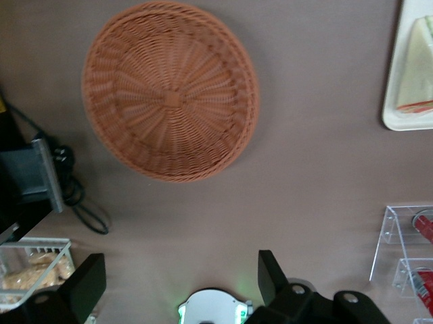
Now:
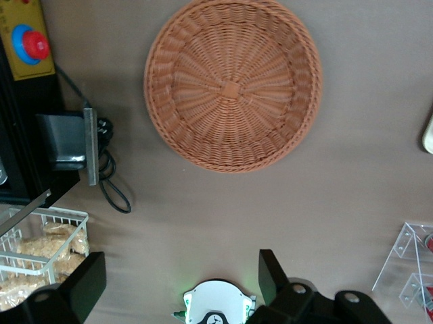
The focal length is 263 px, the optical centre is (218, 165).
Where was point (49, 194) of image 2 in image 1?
[16, 227]
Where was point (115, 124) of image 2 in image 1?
[75, 150]
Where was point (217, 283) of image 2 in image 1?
[208, 292]
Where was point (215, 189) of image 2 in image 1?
[184, 199]
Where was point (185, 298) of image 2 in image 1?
[180, 310]
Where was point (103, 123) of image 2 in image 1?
[61, 151]
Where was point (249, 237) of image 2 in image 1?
[229, 242]
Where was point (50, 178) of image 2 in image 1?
[17, 212]
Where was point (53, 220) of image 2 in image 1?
[37, 250]
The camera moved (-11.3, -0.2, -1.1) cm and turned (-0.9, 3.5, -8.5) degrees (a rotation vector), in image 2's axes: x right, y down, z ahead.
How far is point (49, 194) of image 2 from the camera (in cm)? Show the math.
In image 1: (16, 227)
Lens distortion: small
Without the rotation = (16, 227) rotated by (0.9, -3.5, 8.5) degrees = (-17, 193)
Shift in x = -17 - 49 = -66 px
Pixels from centre = -17 - 218 = -235 px
Depth = (focal length · move right - pixels from centre · move ahead) / shift = (263 · (-11.3) - (-235) · (-1.1)) / (-66) = (-2971.9 - 258.5) / (-66) = -3230.4 / (-66) = 48.9 cm
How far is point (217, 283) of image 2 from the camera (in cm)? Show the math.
In image 1: (208, 292)
Lens distortion: small
Without the rotation = (208, 292) rotated by (0.9, -3.5, 8.5) degrees = (174, 284)
Shift in x = 174 - 217 = -43 px
Pixels from centre = 174 - 218 = -44 px
Depth = (focal length · move right - pixels from centre · move ahead) / shift = (263 · (-11.3) - (-44) · (-1.1)) / (-43) = (-2971.9 - 48.4) / (-43) = -3020.3 / (-43) = 70.2 cm
